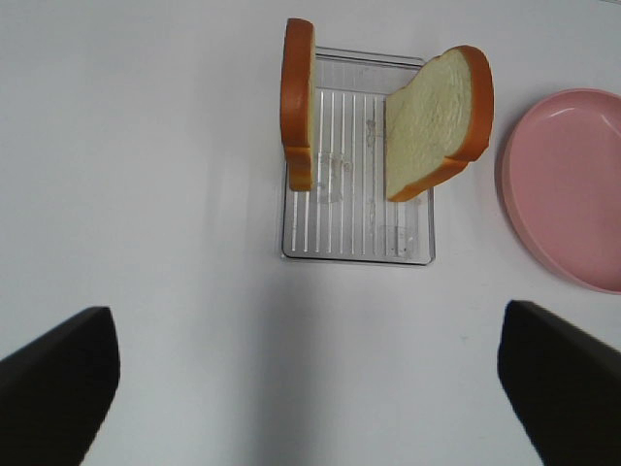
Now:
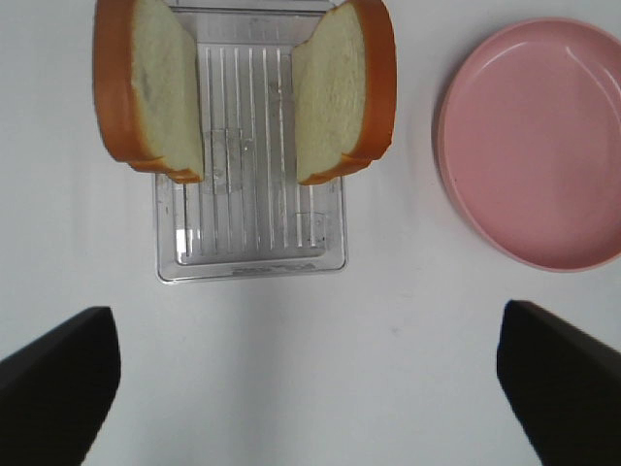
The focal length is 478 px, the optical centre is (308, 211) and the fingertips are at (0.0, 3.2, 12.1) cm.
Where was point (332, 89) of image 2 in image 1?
[434, 112]
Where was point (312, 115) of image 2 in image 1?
[410, 137]
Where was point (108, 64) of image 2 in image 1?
[294, 67]
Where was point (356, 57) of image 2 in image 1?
[461, 83]
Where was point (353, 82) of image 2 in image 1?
[458, 101]
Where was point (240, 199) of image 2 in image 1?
[339, 209]
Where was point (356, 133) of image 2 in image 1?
[461, 137]
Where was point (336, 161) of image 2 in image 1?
[436, 165]
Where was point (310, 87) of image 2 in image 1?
[409, 118]
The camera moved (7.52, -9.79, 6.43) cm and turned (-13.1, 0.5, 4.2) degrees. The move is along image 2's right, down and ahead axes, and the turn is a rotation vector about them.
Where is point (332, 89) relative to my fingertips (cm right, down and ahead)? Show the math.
Same point in image 1: (434, 112)
Lens distortion: small
With the camera's turn undone = (434, 112) rotated by (13.1, -0.5, -4.2) degrees = (427, -19)
Parallax in y = -19 − 89 = -108 px
Pixels from centre = -19 − 211 = -230 px
Depth = (focal length × move down − pixels from centre × move ahead) ÷ parallax = (478 × (-9.79) − (-230) × 6.43) ÷ (-108) = (-4679.62 − (-1478.9)) ÷ (-108) = -3200.72 ÷ (-108) = 29.6 cm
Right of the camera = (x − centre x) × depth ÷ focal length = (332 − 308) × 29.6 ÷ 478 = 1.5 cm
Down from the camera = (y − centre y) × depth ÷ focal length = (89 − 211) × 29.6 ÷ 478 = -7.6 cm
From the fingertips = (right, down, depth) − fingertips = (1.5, -7.6, 29.6) − (0.0, 3.2, 12.1) = (1.5, -10.8, 17.5) cm
Would the fingertips close on that exact spot? no
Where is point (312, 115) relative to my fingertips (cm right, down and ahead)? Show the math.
Same point in image 1: (410, 137)
Lens distortion: small
With the camera's turn undone = (410, 137) rotated by (13.1, -0.5, -4.2) degrees = (402, 11)
Parallax in y = 11 − 115 = -104 px
Pixels from centre = 11 − 211 = -200 px
Depth = (focal length × move down − pixels from centre × move ahead) ÷ parallax = (478 × (-9.79) − (-200) × 6.43) ÷ (-104) = (-4679.62 − (-1286)) ÷ (-104) = -3393.62 ÷ (-104) = 32.6 cm
Right of the camera = (x − centre x) × depth ÷ focal length = (312 − 308) × 32.6 ÷ 478 = 0.3 cm
Down from the camera = (y − centre y) × depth ÷ focal length = (115 − 211) × 32.6 ÷ 478 = -6.5 cm
From the fingertips = (right, down, depth) − fingertips = (0.3, -6.5, 32.6) − (0.0, 3.2, 12.1) = (0.3, -9.7, 20.5) cm
Would the fingertips close on that exact spot? no
